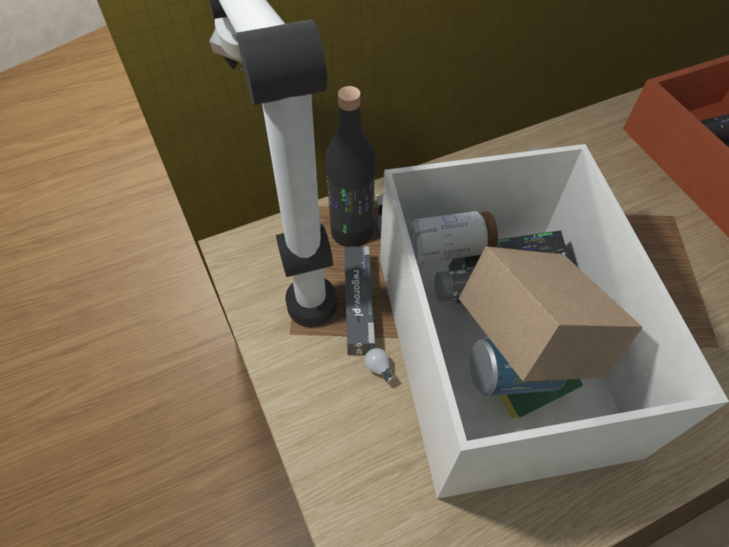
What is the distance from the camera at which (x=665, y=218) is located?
1.04 metres

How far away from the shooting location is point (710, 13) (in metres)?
1.55

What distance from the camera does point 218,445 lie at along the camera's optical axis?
165.1 cm

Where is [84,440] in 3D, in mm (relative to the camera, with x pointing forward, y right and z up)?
(1657, -815, -485)

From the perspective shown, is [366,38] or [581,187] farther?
[366,38]

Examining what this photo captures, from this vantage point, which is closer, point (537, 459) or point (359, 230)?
point (537, 459)

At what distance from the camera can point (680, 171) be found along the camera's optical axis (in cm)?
107.1

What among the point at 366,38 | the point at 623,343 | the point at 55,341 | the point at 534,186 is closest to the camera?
the point at 623,343

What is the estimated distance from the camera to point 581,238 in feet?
2.85

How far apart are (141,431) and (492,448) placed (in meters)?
1.36

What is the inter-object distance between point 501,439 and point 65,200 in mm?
2071

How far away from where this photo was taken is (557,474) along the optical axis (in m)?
0.78

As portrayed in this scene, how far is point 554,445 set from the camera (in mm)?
639

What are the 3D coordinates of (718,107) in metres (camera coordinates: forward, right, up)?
(1.206, 0.750, 0.350)

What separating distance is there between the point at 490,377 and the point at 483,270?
0.448 ft

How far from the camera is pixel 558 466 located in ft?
2.41

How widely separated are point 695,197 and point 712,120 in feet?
0.51
